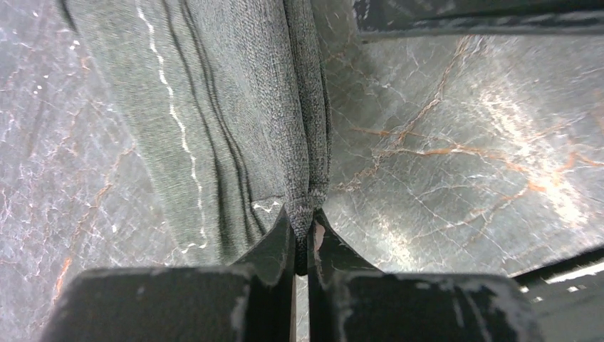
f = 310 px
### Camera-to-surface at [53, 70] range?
Approximately 24.2 cm

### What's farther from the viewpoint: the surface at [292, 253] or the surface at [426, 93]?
The surface at [426, 93]

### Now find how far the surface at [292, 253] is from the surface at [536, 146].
Approximately 13.8 cm

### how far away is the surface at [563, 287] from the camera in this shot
Approximately 16.3 cm

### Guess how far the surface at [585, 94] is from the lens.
Approximately 14.0 cm

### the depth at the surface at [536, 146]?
Approximately 15.1 cm

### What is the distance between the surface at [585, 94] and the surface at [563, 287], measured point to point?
Approximately 10.0 cm

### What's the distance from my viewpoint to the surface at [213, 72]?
Approximately 19.8 cm

